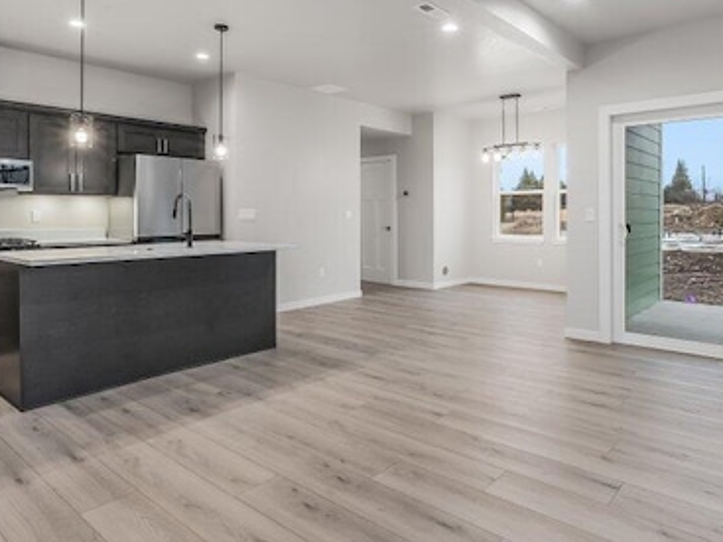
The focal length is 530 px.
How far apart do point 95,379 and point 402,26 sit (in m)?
3.60

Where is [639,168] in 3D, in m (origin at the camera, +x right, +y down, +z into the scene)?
(2.66, -0.98, 4.81)

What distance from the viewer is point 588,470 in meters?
2.56

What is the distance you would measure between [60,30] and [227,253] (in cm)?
254

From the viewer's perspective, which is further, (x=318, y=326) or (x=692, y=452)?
(x=318, y=326)

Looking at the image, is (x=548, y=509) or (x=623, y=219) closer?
(x=548, y=509)

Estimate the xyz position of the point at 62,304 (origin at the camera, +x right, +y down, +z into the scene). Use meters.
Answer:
(-1.92, 0.19, 3.66)

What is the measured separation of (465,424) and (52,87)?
5256 mm

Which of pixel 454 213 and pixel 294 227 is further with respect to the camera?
pixel 454 213

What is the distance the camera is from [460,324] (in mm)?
5919

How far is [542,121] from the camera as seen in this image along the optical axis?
822 cm

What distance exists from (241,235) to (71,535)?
14.3 feet

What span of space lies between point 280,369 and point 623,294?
10.5ft

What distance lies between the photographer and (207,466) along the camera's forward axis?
8.99 ft

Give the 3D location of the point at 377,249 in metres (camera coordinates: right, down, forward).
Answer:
(0.32, -0.42, 9.42)

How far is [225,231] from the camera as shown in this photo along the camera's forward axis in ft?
20.8

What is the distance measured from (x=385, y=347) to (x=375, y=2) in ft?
9.60

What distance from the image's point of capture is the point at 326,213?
729 cm

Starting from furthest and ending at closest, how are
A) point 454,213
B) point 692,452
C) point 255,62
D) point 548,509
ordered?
point 454,213 → point 255,62 → point 692,452 → point 548,509

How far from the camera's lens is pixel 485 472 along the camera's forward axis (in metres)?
2.59

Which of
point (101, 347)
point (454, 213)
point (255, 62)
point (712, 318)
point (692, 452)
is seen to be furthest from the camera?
point (454, 213)

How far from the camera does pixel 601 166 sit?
479 cm

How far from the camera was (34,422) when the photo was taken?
3.35 metres
